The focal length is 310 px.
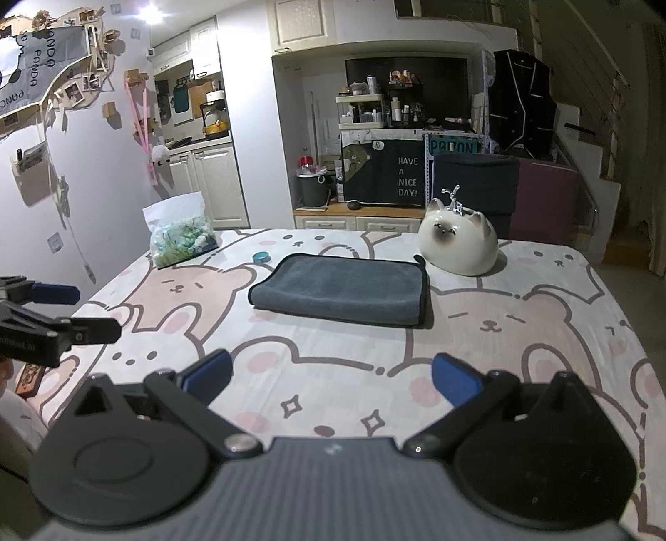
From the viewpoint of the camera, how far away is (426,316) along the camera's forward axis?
0.482 meters

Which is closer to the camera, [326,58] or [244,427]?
[244,427]

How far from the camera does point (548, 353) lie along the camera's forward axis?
371 mm

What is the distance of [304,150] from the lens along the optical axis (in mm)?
2460

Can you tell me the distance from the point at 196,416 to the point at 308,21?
2.318m

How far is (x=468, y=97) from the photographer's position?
6.313 ft

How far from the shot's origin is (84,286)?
85.3 centimetres

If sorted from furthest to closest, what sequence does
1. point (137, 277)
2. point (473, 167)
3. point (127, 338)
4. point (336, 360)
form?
1. point (473, 167)
2. point (137, 277)
3. point (127, 338)
4. point (336, 360)

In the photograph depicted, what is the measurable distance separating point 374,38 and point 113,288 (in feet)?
6.566

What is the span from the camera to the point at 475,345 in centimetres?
41.3

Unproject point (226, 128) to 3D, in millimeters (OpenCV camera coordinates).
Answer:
(-881, -1287, 2234)

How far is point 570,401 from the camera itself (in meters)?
0.066

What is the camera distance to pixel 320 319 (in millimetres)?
500

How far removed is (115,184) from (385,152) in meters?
1.751

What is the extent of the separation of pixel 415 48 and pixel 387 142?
0.781 metres

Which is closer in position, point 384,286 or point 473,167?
point 384,286

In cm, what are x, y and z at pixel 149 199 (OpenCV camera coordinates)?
(-78.3, -35.8, 112.0)

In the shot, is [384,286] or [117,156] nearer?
[384,286]

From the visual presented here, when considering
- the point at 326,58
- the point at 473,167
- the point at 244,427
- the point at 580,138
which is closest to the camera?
the point at 244,427

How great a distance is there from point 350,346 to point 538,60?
2.123 meters

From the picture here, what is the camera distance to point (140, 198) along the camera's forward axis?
1.070 meters

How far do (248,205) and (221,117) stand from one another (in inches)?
34.84

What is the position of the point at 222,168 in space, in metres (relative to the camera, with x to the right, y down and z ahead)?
(-0.940, -0.974, 2.386)
